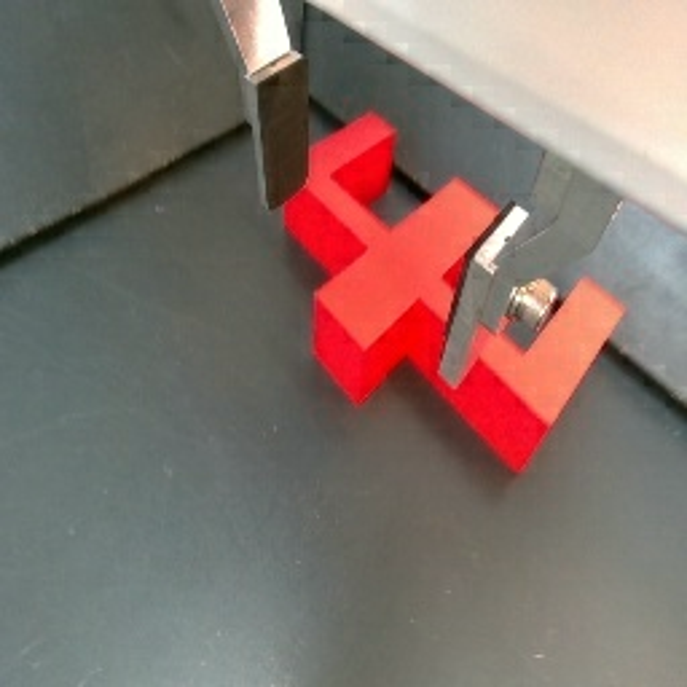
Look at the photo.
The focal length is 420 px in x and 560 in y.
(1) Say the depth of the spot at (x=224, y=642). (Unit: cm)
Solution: ~13.9 cm
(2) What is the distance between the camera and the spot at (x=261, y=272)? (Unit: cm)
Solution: ~22.2 cm
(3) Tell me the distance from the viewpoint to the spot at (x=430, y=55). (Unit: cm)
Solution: ~7.4 cm
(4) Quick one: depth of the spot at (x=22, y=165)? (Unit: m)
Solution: ~0.210 m
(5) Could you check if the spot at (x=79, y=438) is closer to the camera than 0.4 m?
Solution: yes
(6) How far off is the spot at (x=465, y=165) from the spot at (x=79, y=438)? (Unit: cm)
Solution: ~22.2 cm
